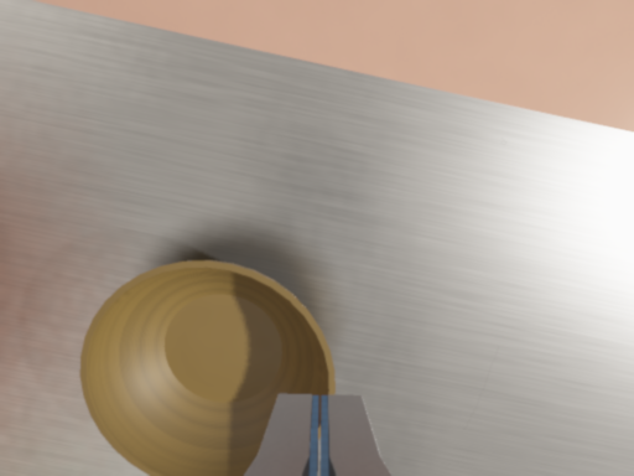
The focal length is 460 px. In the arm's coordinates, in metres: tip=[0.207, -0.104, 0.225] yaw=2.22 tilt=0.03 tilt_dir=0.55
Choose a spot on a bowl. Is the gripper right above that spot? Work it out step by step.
Bowl: pixel (198, 366)
Spot straight below the gripper: (322, 277)
Gap right in the image ≈ -0.067 m
Gap up in the image ≈ -0.050 m
Image right, in the arm's axes = (cos(yaw), sin(yaw)) = (cos(2.22), sin(2.22)) = (-0.605, 0.797)
Image up, in the arm's axes = (-sin(yaw), cos(yaw)) = (-0.797, -0.605)
Move = gap right × image right + gap up × image up = -0.067 × (-0.605, 0.797) + (-0.050) × (-0.797, -0.605) = (0.080, -0.023) m
New position = tip + move = (0.207, -0.104) + (0.080, -0.023) = (0.287, -0.127) m
Distance to move = √(0.080² + (-0.023)²) = 0.083 m
Lined up (within 0.02 m)? 0.083 ≥ 0.02, so no
